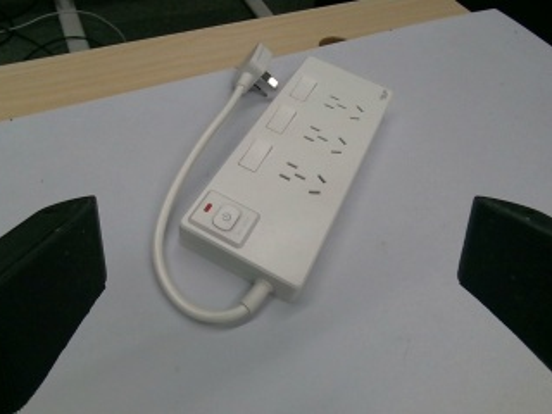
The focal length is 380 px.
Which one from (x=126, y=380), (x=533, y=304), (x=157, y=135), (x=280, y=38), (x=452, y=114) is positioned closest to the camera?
(x=533, y=304)

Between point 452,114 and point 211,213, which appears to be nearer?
point 211,213

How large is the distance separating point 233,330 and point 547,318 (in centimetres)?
17.4

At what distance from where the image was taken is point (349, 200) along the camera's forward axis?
0.29 meters

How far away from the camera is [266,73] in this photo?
329 mm

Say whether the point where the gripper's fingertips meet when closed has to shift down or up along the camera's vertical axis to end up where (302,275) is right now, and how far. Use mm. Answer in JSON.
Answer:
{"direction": "down", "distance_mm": 33}

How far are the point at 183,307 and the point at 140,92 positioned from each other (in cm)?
19.8

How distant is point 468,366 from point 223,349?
152 mm

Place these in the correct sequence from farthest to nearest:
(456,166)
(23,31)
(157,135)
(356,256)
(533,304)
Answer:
(23,31) > (456,166) > (157,135) > (356,256) > (533,304)

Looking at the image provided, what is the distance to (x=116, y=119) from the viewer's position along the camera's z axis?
0.30 m

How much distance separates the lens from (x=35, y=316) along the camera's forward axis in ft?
0.21

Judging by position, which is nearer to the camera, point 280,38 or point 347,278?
point 347,278

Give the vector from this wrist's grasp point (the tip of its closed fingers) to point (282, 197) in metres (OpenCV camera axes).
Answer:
(0.000, -0.014, 0.138)

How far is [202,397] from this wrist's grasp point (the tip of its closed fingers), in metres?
0.14

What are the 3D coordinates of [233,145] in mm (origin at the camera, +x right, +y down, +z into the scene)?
(-35, -50, 303)

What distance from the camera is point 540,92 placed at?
1.381 ft

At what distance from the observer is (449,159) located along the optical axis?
1.101 ft

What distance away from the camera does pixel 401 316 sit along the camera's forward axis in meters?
0.25

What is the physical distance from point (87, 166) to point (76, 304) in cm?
22.0

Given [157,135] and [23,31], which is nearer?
[157,135]

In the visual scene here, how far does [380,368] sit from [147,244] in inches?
6.48

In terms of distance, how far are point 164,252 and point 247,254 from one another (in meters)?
0.06

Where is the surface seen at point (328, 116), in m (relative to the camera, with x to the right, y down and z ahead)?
(0.042, -0.073, 0.304)

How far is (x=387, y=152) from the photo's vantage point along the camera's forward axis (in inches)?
12.85

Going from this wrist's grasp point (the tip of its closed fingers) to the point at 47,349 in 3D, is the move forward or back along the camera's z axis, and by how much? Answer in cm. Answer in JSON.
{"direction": "back", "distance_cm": 4.6}

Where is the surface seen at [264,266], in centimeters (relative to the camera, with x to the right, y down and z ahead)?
(-0.7, 3.5, 22.3)

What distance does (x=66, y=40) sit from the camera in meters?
1.29
